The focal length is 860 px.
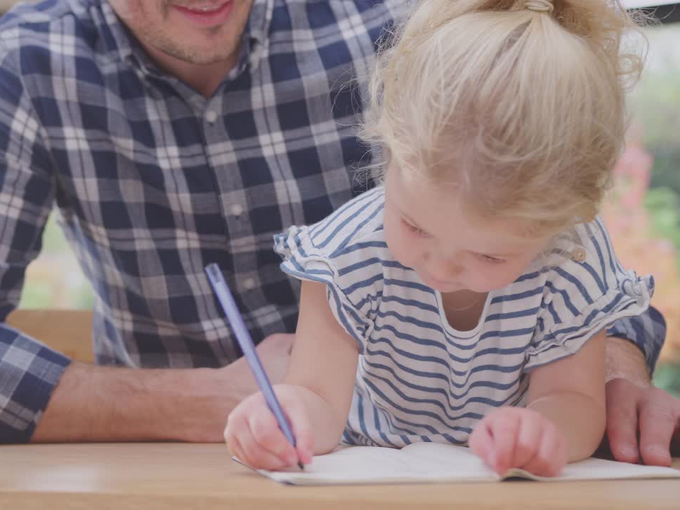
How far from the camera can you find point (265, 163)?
1.59 m

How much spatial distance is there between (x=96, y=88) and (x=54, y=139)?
12 centimetres

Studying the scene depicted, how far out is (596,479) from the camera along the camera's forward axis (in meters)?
0.76

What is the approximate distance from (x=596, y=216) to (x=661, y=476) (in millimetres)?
355

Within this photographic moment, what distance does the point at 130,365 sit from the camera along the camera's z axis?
174 cm

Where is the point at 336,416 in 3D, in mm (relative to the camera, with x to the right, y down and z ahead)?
(-4, 188, 1009)

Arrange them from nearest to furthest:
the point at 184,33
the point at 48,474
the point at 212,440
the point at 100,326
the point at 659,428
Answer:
1. the point at 48,474
2. the point at 659,428
3. the point at 212,440
4. the point at 184,33
5. the point at 100,326

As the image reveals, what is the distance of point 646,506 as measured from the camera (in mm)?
605

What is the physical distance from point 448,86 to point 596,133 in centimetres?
16

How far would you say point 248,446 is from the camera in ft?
2.61

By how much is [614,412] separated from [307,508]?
1.89 feet

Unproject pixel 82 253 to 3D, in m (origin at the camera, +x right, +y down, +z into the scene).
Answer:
(-0.52, 0.00, 1.74)

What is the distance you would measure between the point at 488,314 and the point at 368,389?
0.23 metres

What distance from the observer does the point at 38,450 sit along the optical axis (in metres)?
1.09

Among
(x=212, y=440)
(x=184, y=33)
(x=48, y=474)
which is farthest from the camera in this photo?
(x=184, y=33)

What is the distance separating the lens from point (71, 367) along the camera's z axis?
1363 mm

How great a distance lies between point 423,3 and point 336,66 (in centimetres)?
55

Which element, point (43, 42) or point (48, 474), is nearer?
point (48, 474)

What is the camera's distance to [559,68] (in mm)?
868

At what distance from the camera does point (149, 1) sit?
1.50 metres

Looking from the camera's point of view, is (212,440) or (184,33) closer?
(212,440)

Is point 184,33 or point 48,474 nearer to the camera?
point 48,474

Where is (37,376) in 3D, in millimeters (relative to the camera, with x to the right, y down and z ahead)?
(-458, 184, 1315)
